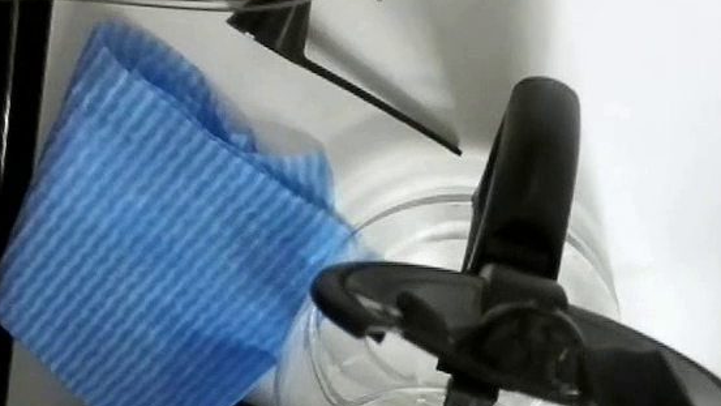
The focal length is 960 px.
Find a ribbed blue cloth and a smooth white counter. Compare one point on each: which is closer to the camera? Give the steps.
Ribbed blue cloth: at (174, 234), depth ≈ 46.9 cm
Smooth white counter: at (682, 25), depth ≈ 39.7 cm
Compare the depths: 39.7 < 46.9
Answer: smooth white counter
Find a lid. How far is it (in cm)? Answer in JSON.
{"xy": [526, 343], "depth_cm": 23.8}
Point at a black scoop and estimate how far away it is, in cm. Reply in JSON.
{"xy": [278, 18], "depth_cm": 40.3}
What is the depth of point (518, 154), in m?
0.314
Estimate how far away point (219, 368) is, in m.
0.491
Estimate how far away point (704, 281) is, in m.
0.447
